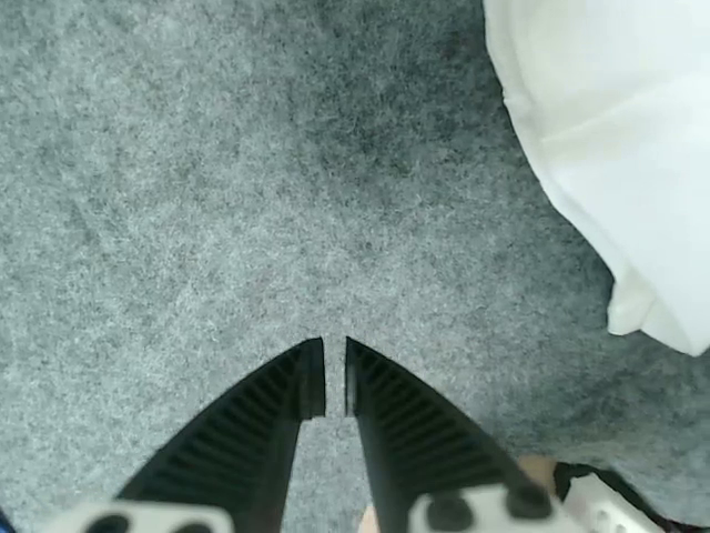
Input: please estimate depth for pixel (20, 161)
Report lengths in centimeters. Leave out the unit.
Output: 15.4
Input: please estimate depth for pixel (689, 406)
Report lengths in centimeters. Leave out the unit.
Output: 18.2
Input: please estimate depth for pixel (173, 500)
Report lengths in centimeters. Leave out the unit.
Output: 7.9
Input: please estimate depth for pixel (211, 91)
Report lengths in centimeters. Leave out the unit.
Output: 14.5
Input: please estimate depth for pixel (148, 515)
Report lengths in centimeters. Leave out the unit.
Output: 7.4
